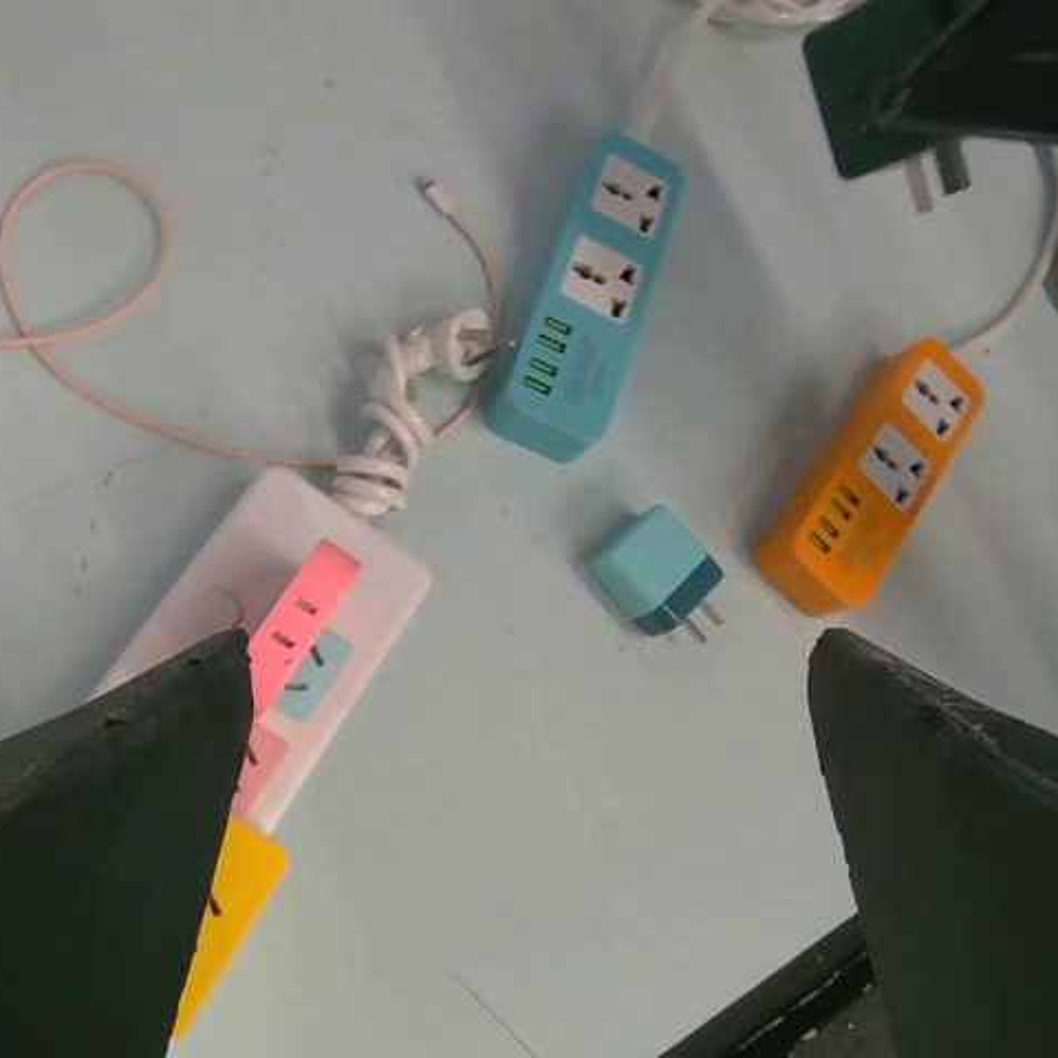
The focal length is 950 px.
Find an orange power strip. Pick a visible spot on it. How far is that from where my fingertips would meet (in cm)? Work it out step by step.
Where the fingertips would meet: pixel (527, 652), depth: about 14.9 cm
Orange power strip: pixel (832, 541), depth: about 44.3 cm
Forward = object depth - fingertip depth = 44.3 - 14.9 = 29.4 cm
Right of the fingertips: about 13.9 cm
Down from the fingertips: about -1.4 cm
Distance = sqrt(forward^2 + right^2 + down^2) = sqrt(29.4^2 + 13.9^2 + (-1.4)^2) = 32.6 cm
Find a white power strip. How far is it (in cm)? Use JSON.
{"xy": [223, 596], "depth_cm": 34.3}
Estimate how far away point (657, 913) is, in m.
0.405
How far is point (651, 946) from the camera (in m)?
0.400
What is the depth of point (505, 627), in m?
0.410
